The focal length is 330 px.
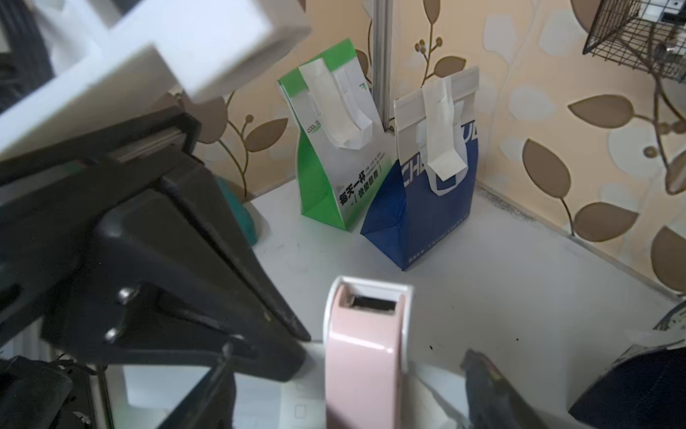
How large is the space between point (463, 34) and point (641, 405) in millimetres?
573

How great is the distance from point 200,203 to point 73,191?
0.134 feet

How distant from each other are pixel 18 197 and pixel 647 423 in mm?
497

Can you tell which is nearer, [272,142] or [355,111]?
[355,111]

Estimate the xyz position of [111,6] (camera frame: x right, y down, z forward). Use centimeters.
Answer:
(-6.0, -5.0, 8.2)

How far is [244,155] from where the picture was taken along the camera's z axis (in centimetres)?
70.8

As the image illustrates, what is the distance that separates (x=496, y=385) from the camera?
0.09 metres

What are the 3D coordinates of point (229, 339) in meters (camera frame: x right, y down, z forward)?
(-0.045, 0.046, 0.137)

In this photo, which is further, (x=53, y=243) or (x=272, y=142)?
(x=272, y=142)

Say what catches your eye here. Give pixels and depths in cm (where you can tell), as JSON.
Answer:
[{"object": "printed slip", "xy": [298, 416]}, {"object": "pink-and-white stapler", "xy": [364, 375], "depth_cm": 10.6}]

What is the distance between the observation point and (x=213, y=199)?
0.14 meters

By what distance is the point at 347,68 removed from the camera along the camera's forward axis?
0.58 metres

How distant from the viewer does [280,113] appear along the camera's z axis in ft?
2.33

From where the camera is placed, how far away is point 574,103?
0.52 meters

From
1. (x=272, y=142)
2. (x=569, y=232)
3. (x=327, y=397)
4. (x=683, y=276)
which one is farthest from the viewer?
(x=272, y=142)

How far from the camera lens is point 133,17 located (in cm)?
7.9

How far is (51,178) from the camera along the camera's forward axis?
0.10 meters

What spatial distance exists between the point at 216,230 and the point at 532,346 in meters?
0.48
